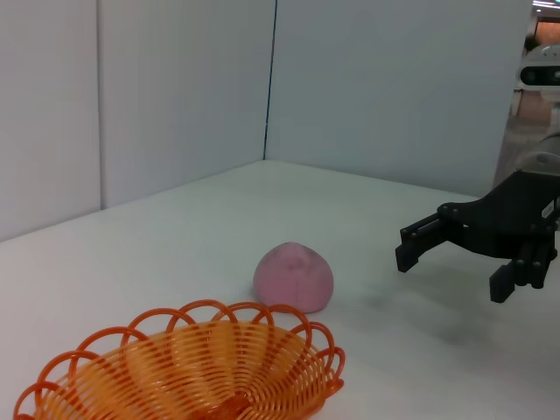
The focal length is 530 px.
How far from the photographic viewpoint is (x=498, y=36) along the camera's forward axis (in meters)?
0.749

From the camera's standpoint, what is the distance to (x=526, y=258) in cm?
35.4

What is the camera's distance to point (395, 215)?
0.675m

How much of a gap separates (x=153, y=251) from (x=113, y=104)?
18.7 cm

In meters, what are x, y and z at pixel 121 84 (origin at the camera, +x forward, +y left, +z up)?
(0.596, 0.170, 0.143)

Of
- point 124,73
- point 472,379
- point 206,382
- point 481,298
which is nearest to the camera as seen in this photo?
point 206,382

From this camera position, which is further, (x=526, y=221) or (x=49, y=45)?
(x=49, y=45)

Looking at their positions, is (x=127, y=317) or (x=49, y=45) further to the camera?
(x=49, y=45)

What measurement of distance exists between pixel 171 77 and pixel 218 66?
10.4cm

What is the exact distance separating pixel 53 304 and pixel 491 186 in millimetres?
645

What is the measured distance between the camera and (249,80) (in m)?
0.834

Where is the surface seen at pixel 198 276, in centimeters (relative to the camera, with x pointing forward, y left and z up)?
(46.6, 6.6, -5.6)

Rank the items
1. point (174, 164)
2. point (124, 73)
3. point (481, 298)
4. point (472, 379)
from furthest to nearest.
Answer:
point (174, 164)
point (124, 73)
point (481, 298)
point (472, 379)

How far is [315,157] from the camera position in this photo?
0.901 meters

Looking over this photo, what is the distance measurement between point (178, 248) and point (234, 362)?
8.67 inches

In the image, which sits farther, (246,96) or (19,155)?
(246,96)

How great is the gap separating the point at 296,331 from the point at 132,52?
0.409 meters

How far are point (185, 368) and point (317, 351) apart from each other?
7.7 centimetres

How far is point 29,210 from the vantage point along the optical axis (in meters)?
0.525

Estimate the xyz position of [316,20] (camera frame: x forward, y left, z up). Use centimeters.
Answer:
(83.9, -6.6, 30.1)

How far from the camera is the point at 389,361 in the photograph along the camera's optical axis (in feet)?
1.185

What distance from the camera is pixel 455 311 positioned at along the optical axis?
0.439 metres

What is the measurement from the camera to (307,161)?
909 millimetres
